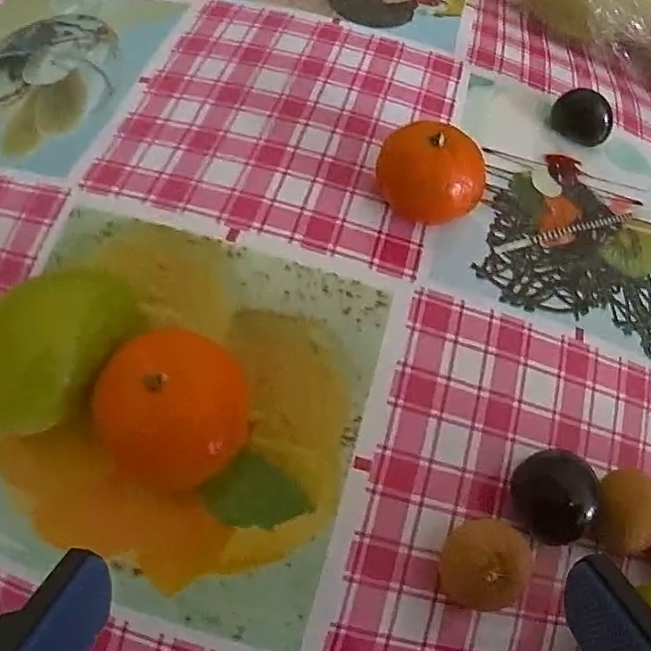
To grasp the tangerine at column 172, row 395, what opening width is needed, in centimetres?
Edge to edge, the tangerine at column 172, row 395 spans 3.9 centimetres.
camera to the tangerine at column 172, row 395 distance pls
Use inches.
In this image, the depth of the tangerine at column 172, row 395 is roughly 4.8 inches.
